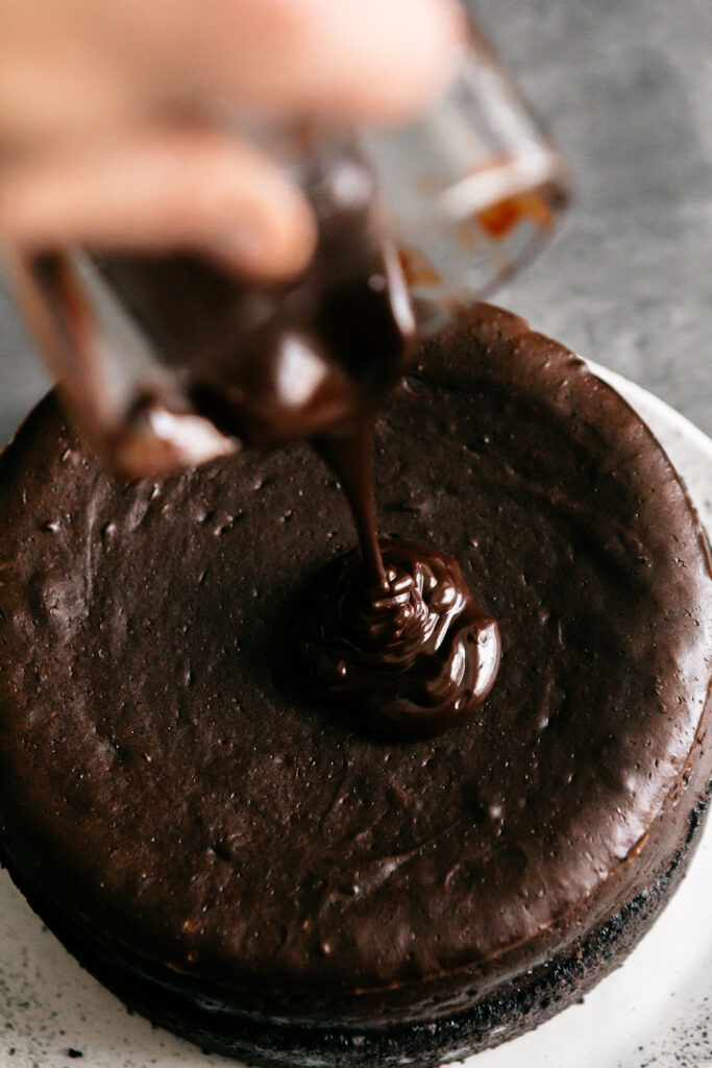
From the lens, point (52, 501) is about 48 centimetres away.
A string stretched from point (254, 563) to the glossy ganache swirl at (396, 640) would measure 5 centimetres.
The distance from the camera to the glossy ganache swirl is 44 centimetres.
